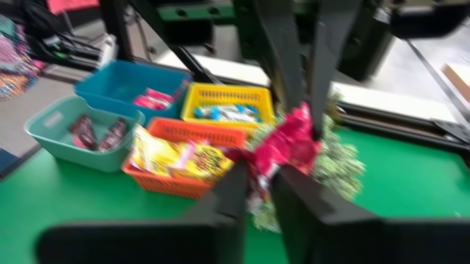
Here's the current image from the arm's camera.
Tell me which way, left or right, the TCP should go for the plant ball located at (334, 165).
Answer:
Right, as far as I can tell.
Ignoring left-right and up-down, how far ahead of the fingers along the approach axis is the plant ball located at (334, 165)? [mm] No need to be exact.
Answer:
Something like 108 mm.
